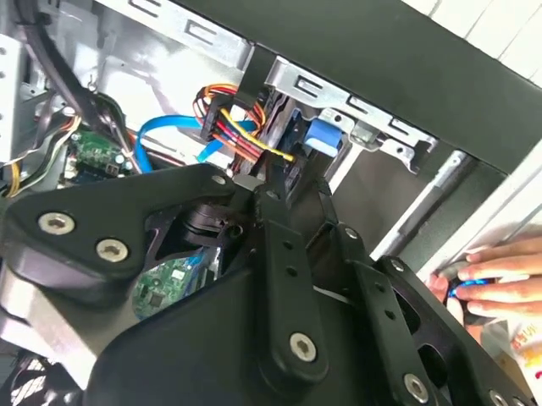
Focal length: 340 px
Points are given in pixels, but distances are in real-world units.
Q1. Give an estimate of the distance between the point at 378,134 and the point at 56,249.
A1. Roughly 0.148 m in a straight line.

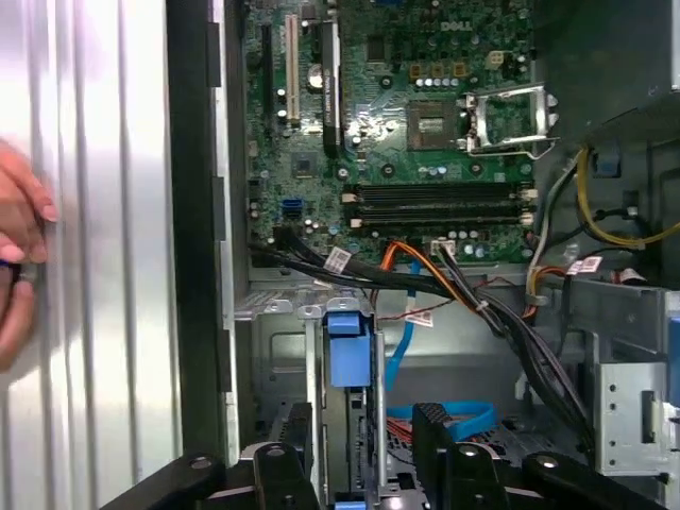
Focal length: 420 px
Q2. Give an estimate of the distance between the point at 635,234 and the point at 537,181.
A2. Roughly 0.098 m in a straight line.

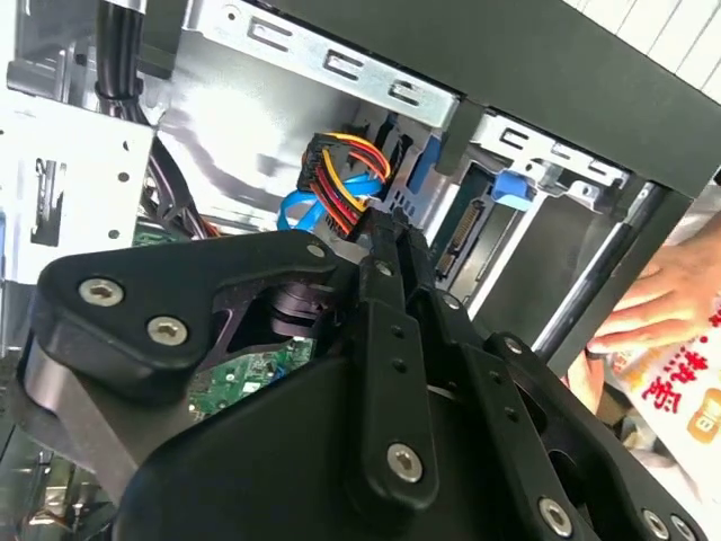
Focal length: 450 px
Q3. Give an estimate of the distance between the point at 281,70 and the point at 489,232.
A3. Roughly 0.174 m in a straight line.

